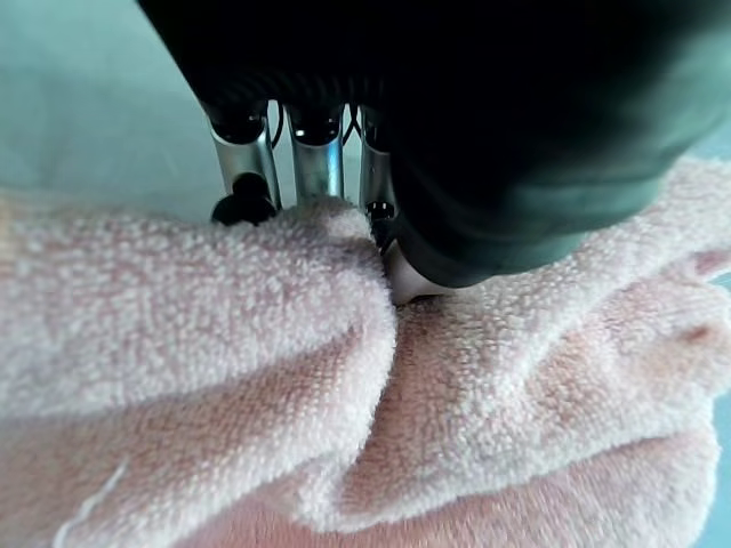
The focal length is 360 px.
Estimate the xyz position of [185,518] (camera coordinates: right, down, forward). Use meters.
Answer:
(-0.050, 0.061, 0.097)

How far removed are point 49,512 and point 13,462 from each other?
1.7 cm

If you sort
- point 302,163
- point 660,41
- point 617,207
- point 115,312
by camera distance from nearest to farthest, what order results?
point 660,41, point 617,207, point 115,312, point 302,163

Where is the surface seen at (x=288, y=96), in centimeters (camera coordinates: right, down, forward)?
(-1.8, -4.1, 7.5)

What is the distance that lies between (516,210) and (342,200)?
0.204 feet

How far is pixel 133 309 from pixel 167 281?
0.038ft

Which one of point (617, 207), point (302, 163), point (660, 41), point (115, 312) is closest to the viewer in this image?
point (660, 41)

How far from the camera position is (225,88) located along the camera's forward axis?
0.073 metres

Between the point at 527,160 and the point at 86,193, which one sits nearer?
the point at 527,160

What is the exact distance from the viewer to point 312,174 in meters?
0.142

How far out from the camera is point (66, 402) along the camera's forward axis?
0.097 meters

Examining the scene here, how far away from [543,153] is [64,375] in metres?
0.123

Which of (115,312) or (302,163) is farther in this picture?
(302,163)

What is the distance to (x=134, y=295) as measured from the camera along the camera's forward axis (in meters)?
0.095

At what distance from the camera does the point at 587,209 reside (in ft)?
0.212

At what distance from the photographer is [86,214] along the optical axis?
3.76 inches

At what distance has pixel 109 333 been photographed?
95 millimetres

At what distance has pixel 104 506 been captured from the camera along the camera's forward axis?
0.096 meters

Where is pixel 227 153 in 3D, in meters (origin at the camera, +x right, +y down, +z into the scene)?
(-0.048, -0.047, 0.120)

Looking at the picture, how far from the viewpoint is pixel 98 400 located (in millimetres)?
99

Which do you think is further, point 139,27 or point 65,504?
point 139,27
